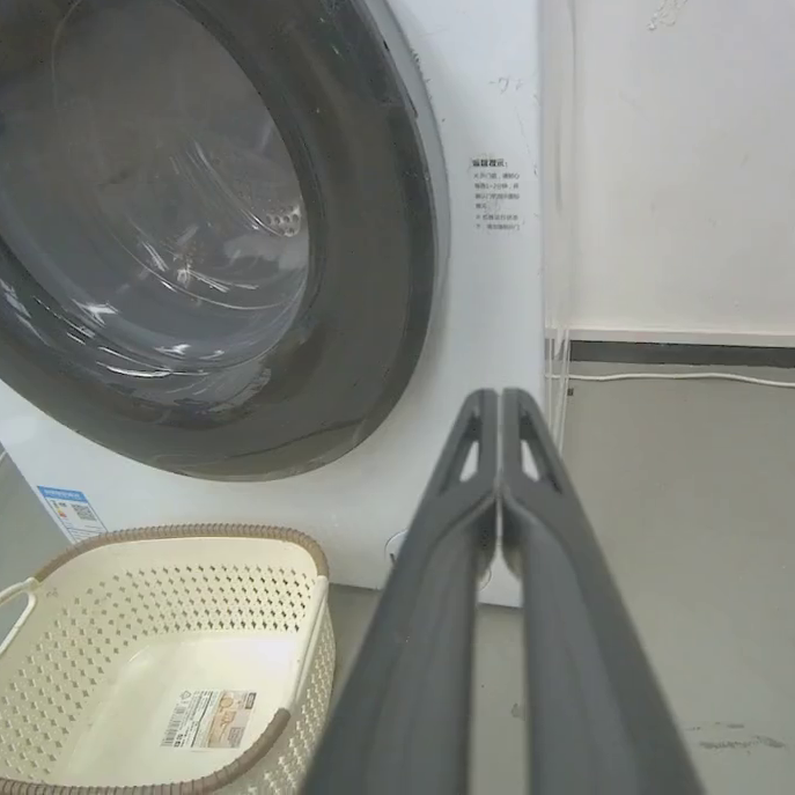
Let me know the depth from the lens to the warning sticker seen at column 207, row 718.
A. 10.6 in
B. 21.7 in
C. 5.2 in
B. 21.7 in
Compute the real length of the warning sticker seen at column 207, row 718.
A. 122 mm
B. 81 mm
B. 81 mm
